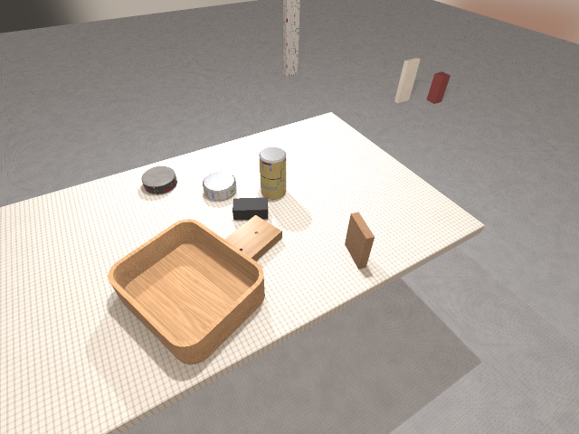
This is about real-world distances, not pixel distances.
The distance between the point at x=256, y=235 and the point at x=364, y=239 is 9in.
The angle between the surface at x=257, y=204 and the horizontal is 1 degree.
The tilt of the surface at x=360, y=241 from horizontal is 90 degrees.
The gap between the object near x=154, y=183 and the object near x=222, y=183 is 3in.
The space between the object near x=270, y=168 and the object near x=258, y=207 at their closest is 1in.
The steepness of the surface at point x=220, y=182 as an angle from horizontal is 0 degrees.
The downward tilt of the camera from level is 45 degrees.
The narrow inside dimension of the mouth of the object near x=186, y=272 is 7in.
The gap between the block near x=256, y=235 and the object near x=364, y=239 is 6in.
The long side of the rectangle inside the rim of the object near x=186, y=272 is 9in.
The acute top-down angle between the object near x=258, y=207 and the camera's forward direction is 86 degrees.
